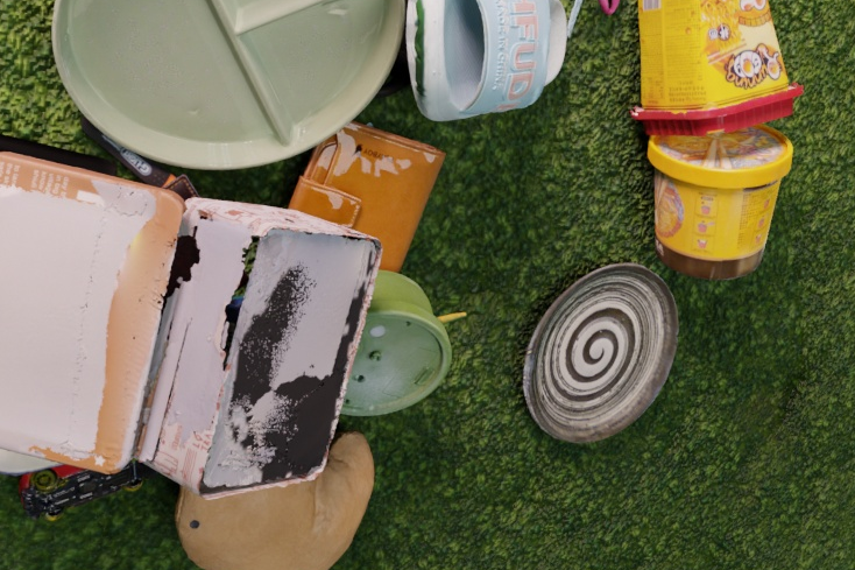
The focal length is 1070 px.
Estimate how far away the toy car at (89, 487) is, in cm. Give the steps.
Opposite edges: (20, 502), (145, 469)
Real span ≈ 9.6 cm
Span in the image = √((145 − 20)² + (502 − 469)²) = 129 px
Distance from the camera = focal length × real span / span in the image = 1070 × 9.6 / 129 = 79.6 cm
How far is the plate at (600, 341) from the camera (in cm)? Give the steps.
Opposite edges: (600, 267), (600, 440)
Real span ≈ 16.1 cm
Span in the image = 440 − 267 = 173 px
Distance from the camera = focal length × real span / span in the image = 1070 × 16.1 / 173 = 99.6 cm
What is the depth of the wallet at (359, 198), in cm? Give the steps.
Opposite edges: (430, 145), (381, 269)
Real span ≈ 10.2 cm
Span in the image = √((430 − 381)² + (269 − 145)²) = 133 px
Distance from the camera = focal length × real span / span in the image = 1070 × 10.2 / 133 = 82.1 cm
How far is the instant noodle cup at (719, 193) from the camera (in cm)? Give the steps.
Opposite edges: (719, 132), (719, 279)
Real span ≈ 13.1 cm
Span in the image = 279 − 132 = 147 px
Distance from the camera = focal length × real span / span in the image = 1070 × 13.1 / 147 = 95.4 cm
